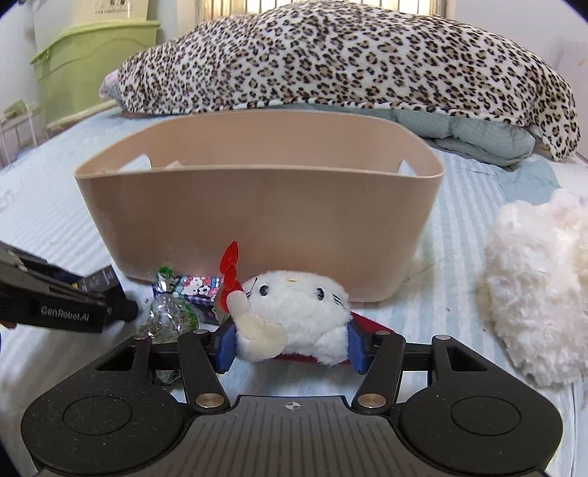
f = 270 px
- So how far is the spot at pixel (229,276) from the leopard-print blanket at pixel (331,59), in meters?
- about 0.593 m
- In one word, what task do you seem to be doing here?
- Tidying
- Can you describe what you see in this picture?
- Two black gripper fingers are in front of a white plush toy and some small items beside a beige bin on a light blue striped surface, with a leopard-print fabric behind.
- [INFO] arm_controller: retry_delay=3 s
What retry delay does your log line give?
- The retry delay is 3 s.
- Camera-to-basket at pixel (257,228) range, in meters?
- about 0.163 m
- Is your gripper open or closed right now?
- Open, with fingers apart
